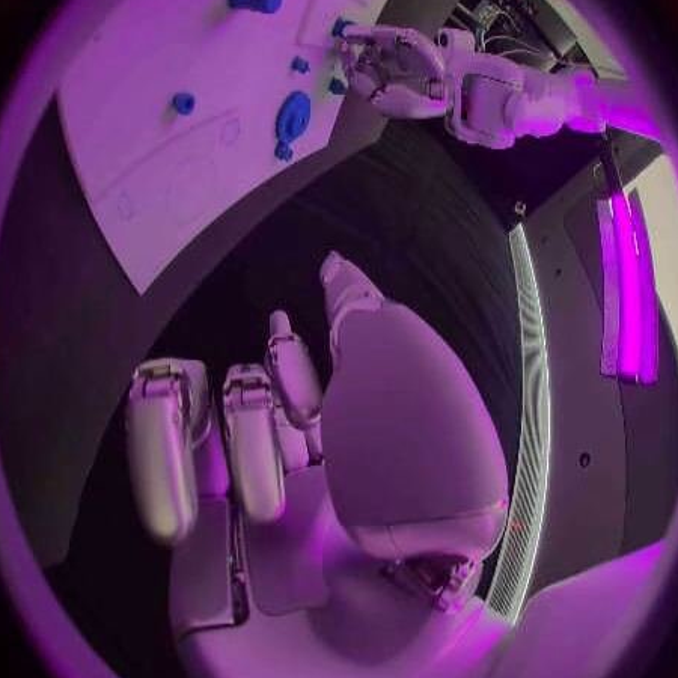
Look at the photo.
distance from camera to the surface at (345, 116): 0.337 meters
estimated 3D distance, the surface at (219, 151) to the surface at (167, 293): 0.156 meters
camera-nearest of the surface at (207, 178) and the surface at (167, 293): the surface at (207, 178)
